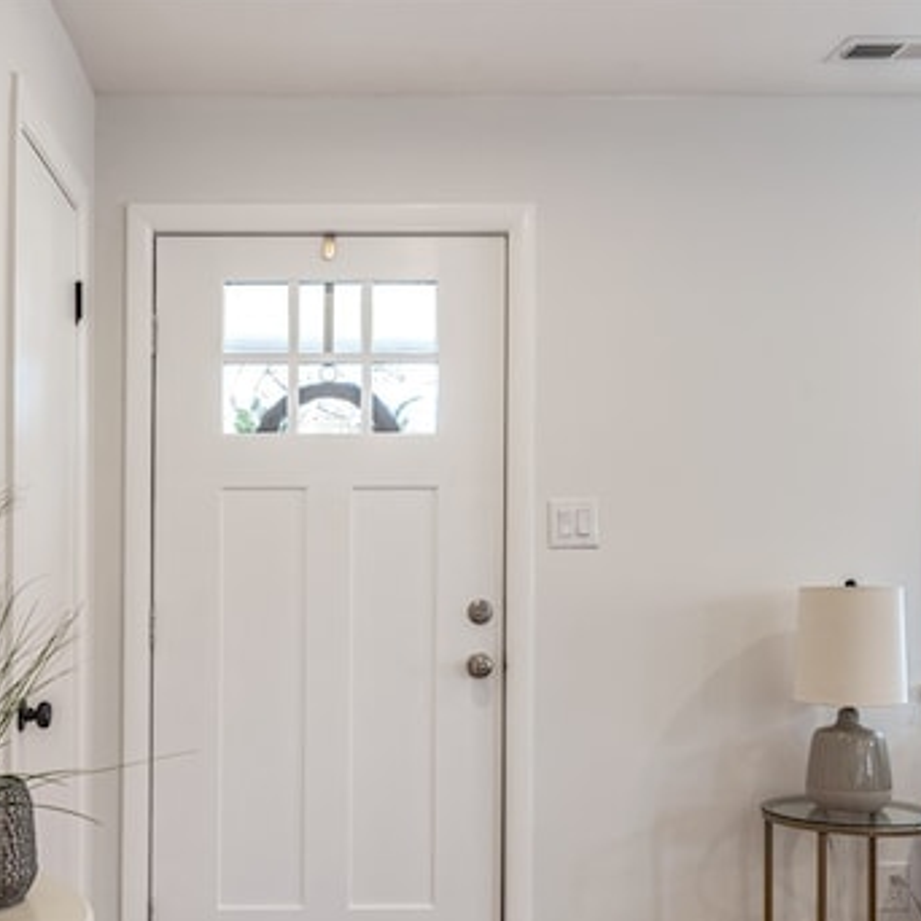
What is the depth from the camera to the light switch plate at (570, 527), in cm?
278.1
